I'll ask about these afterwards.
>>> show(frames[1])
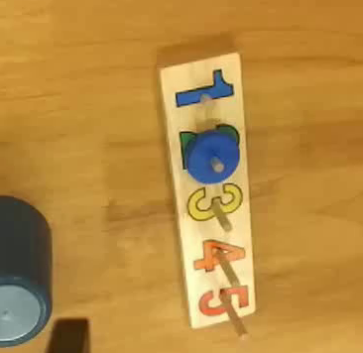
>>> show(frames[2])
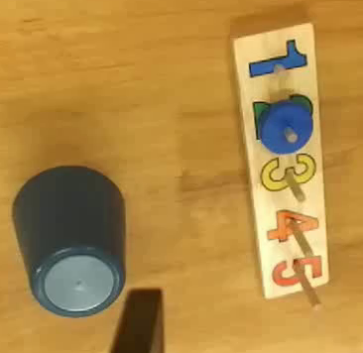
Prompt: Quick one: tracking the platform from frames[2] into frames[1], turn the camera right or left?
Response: left

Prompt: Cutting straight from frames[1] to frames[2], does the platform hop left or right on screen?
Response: right

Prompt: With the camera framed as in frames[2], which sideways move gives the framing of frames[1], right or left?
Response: right

